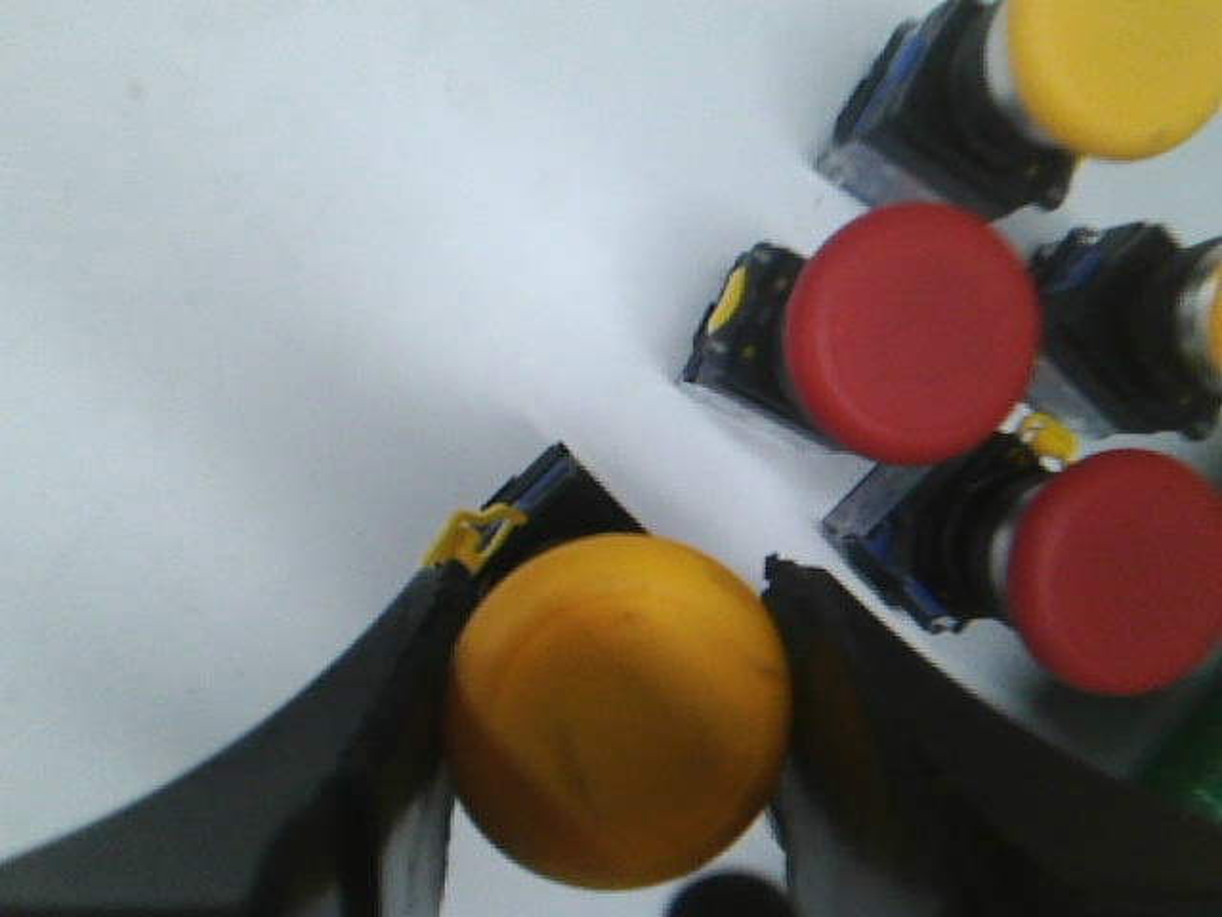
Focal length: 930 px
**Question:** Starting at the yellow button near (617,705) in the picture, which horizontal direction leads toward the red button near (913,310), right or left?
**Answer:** right

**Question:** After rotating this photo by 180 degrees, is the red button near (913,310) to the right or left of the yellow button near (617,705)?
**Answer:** left

